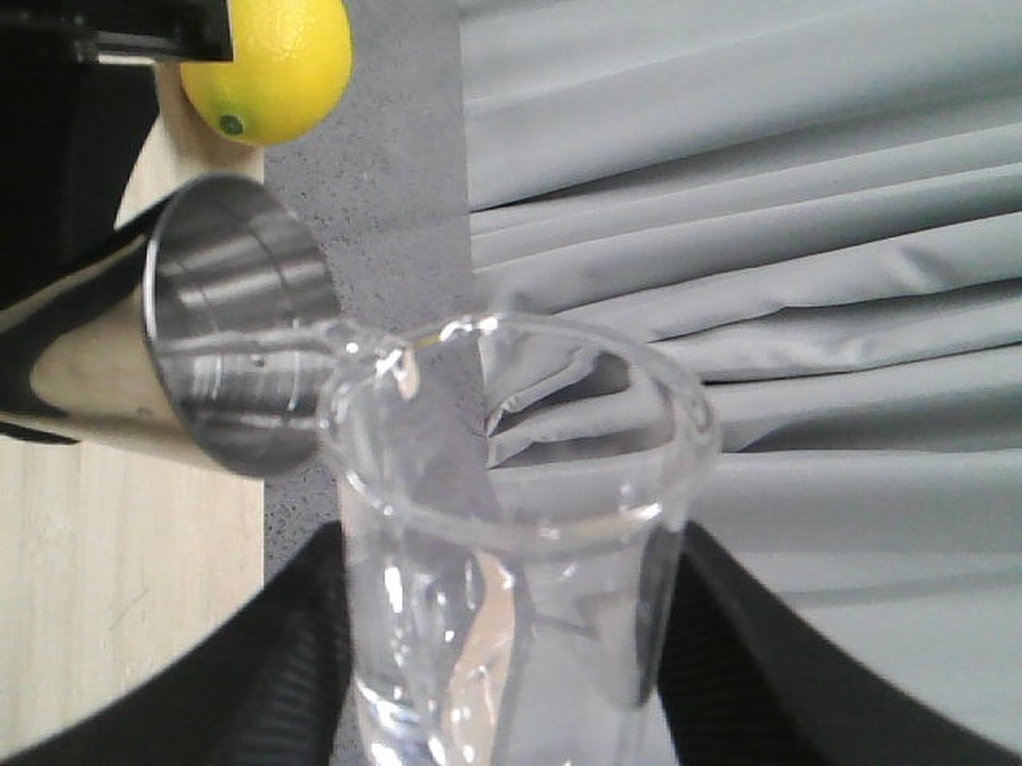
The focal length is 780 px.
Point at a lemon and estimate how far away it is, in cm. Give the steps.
Position in the image: (267, 96)
Edges: (181, 72), (350, 72)
Apparent span = 350 - 181 = 169 px
Actual span ≈ 6.5 cm
Distance = focal length * actual span / apparent span = 780 * 6.5 / 169 = 30.0 cm
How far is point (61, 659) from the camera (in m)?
0.24
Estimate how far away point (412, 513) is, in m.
0.07
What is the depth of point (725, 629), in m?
0.09
